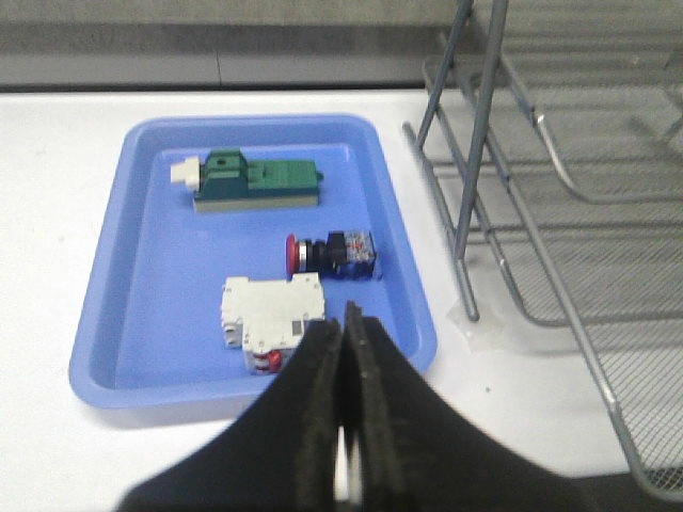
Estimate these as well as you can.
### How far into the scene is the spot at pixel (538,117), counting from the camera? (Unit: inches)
12.8 in

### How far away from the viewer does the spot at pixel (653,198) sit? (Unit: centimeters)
32.5 cm

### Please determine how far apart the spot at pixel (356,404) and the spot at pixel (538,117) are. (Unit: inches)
11.1 in

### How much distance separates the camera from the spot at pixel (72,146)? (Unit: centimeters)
57.2 cm

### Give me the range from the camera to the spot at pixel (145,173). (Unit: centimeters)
53.1 cm

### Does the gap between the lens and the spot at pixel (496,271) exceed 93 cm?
no

